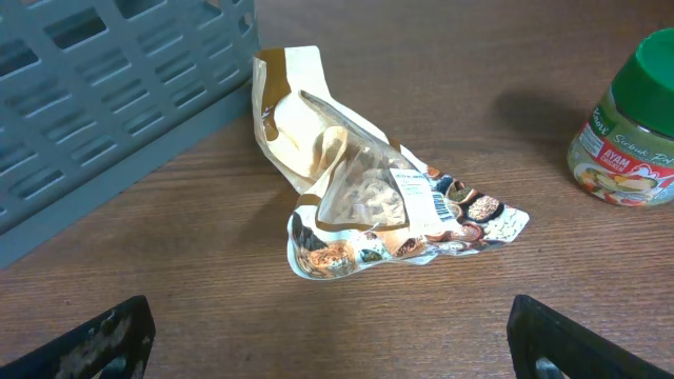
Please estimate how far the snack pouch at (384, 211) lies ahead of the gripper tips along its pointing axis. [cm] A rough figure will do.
8
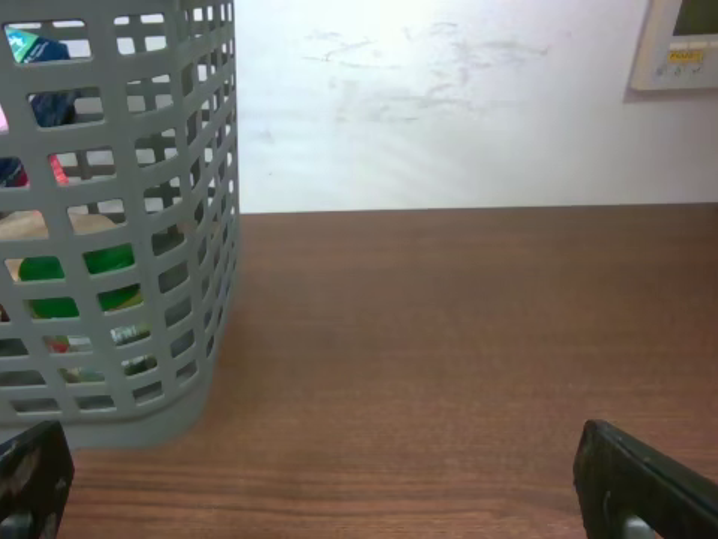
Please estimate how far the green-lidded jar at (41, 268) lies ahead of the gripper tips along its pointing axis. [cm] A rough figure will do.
15
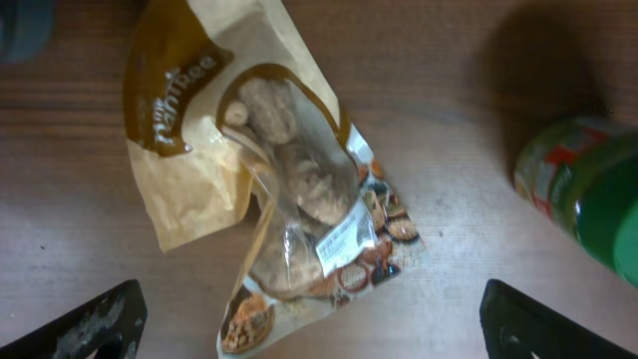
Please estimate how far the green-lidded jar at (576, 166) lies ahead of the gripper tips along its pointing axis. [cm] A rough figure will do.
8
